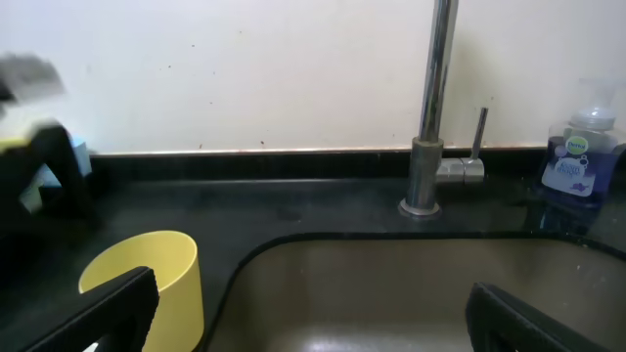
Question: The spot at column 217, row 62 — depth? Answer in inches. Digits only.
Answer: 17.4

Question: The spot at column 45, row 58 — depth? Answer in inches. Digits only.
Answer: 17.6

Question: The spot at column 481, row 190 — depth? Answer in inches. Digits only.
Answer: 17.8

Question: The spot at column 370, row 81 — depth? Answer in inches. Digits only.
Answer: 17.6

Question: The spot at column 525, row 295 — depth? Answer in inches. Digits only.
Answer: 15.6

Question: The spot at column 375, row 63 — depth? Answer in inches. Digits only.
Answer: 17.2

